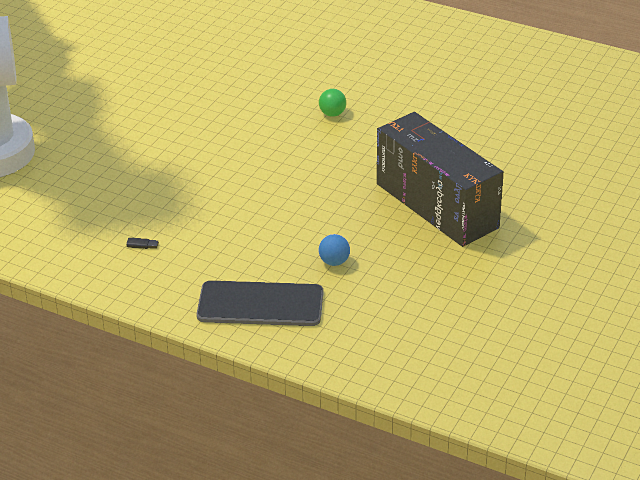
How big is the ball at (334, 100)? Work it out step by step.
True size ≈ 3.7 cm
Edges: (323, 112), (341, 93)
Size in pixels = √((341 − 323)² + (112 − 93)²) = 26 px
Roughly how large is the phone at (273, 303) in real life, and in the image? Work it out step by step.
True size ≈ 14.9 cm
Edges: (199, 301), (321, 305)
Size in pixels = √((321 − 199)² + (305 − 301)²) = 122 px
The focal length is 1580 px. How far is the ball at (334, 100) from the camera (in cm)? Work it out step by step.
Distance = focal length × true size / size in pixels = 1580 × 3.7 / 26 = 224.8 cm
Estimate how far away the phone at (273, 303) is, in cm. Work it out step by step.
Distance = focal length × true size / size in pixels = 1580 × 14.9 / 122 = 193.0 cm
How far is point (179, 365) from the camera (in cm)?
293.1
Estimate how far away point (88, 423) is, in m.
2.81
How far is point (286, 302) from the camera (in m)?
1.93
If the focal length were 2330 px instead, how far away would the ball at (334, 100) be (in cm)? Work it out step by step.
Distance = focal length × true size / size in pixels = 2330 × 3.7 / 26 = 331.6 cm
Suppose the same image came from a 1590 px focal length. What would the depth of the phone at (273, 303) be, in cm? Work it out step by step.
Distance = focal length × true size / size in pixels = 1590 × 14.9 / 122 = 194.2 cm
